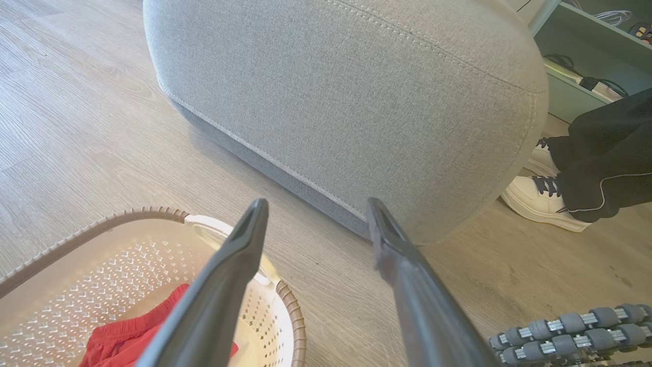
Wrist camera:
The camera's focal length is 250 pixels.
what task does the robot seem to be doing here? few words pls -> probably handling laundry
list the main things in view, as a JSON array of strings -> ["grey upholstered seat", "beige basket", "red cloth", "gripper fingers", "white shoes", "dark trousers", "shelf with cables", "grey segmented roller-like part", "wood-look floor"]
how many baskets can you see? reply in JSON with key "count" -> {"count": 1}
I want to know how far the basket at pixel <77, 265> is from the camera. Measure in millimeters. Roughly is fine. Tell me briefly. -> 222mm from the camera.
